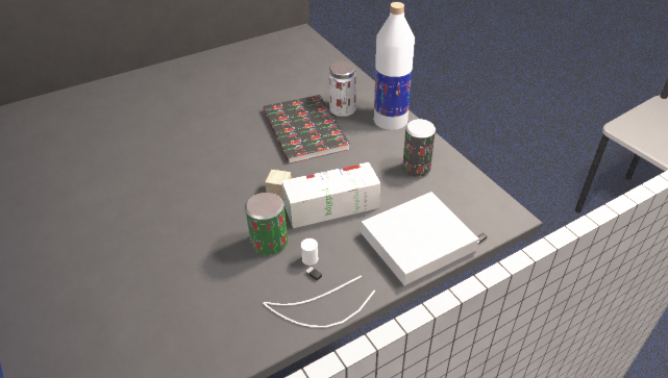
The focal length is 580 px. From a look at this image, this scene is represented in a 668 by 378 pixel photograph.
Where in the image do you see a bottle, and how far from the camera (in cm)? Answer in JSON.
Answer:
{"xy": [393, 70], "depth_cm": 136.6}

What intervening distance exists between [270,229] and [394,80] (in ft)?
1.63

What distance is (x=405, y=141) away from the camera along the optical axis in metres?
1.30

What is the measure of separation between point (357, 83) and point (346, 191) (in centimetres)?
52.8

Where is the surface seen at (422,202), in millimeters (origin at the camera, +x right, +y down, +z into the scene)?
(188, 29, 1231)

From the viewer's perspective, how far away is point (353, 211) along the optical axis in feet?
4.12

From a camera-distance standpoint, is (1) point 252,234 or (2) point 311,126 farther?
(2) point 311,126

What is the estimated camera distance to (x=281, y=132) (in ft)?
4.76

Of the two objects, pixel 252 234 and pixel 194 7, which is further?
pixel 194 7

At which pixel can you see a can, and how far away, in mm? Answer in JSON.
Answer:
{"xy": [267, 223], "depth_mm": 1114}

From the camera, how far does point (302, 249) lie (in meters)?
1.13

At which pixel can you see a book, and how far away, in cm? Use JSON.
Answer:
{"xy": [305, 128], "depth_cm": 146.1}

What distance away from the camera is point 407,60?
4.464ft

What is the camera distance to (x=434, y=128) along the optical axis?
1.28 m

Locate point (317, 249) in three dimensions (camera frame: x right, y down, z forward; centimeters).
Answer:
(-3.2, 11.8, 114.5)

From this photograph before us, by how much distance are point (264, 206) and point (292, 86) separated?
598mm

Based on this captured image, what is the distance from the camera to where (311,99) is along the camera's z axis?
1.56 m

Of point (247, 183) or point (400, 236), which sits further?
point (247, 183)

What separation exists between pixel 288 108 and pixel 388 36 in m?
0.34

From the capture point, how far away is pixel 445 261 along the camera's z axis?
113.9cm
